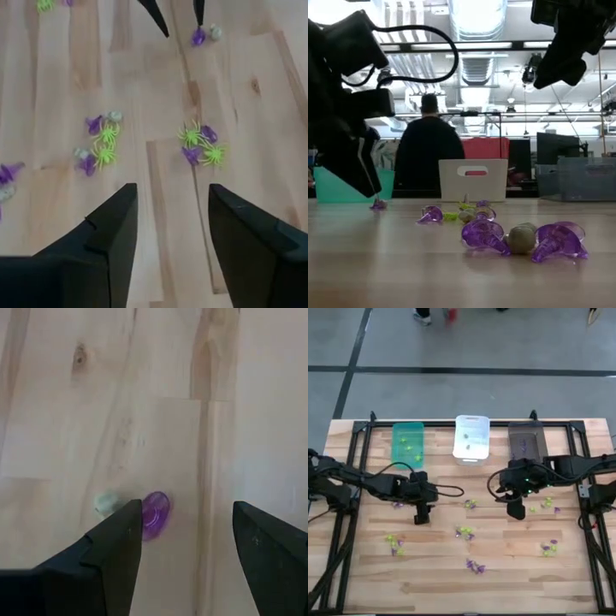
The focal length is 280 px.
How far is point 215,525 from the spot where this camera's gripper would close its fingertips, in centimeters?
2.5

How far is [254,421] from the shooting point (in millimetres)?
132

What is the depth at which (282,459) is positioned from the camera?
12.7cm

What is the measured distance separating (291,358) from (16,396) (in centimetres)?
14.5

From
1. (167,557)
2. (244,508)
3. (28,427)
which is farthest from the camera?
(28,427)

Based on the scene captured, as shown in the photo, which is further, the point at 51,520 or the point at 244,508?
the point at 51,520

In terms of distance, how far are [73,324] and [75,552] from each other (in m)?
0.14

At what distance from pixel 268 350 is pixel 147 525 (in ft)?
0.34

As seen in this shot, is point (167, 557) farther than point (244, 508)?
Yes

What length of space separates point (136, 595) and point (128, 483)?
2.03 inches

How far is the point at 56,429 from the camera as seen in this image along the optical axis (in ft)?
0.48

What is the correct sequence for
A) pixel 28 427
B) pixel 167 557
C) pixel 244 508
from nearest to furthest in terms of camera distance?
pixel 244 508
pixel 167 557
pixel 28 427

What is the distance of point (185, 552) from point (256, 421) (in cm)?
7.0

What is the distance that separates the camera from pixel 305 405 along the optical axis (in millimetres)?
129

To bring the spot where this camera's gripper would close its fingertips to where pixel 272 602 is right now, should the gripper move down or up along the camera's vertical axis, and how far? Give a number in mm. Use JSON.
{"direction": "down", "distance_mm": 19}

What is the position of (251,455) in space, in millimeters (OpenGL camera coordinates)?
(46, 3, -129)

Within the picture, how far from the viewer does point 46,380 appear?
0.15 m

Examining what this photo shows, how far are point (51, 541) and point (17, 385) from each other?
0.287 ft

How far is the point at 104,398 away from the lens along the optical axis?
146mm

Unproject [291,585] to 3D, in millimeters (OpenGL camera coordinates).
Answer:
(33, -30, -65)

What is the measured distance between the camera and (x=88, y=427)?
0.14 metres

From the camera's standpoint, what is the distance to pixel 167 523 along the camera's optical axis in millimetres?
130

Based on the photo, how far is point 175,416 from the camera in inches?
5.44

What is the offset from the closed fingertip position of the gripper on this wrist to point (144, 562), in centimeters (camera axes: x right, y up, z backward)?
(-1.8, -2.7, -2.0)

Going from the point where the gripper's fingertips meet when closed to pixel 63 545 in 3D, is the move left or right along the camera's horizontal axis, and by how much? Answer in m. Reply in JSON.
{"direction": "left", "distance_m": 0.058}

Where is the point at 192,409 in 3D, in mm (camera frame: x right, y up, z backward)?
(19, 26, -138)
